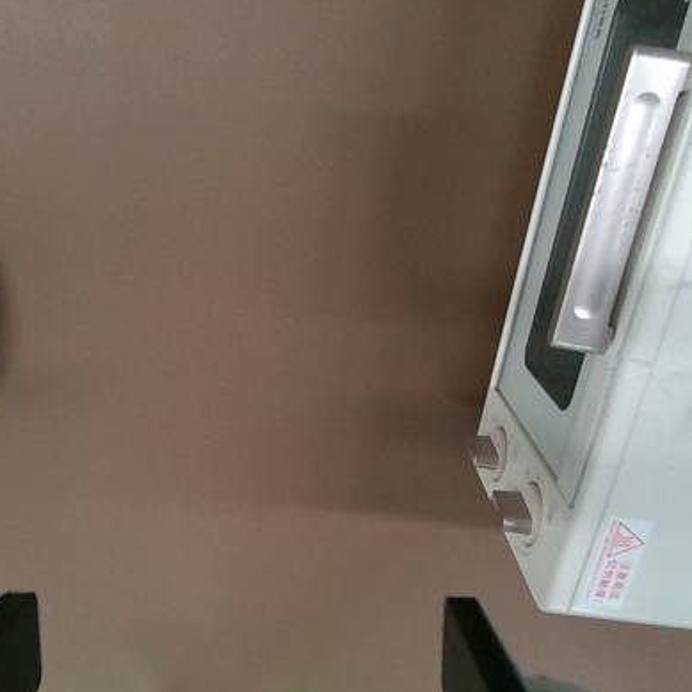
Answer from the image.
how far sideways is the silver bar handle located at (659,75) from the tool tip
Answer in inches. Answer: right by 6.3in
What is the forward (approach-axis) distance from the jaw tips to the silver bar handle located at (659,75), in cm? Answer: 15.0cm
